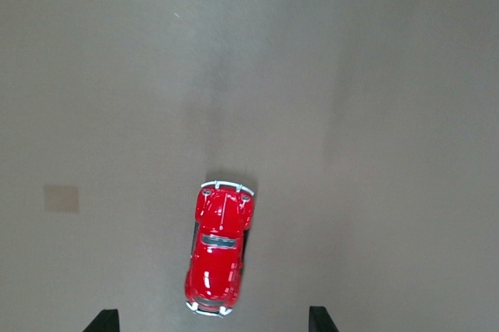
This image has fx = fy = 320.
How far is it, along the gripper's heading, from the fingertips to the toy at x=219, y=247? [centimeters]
About 8.2 cm.
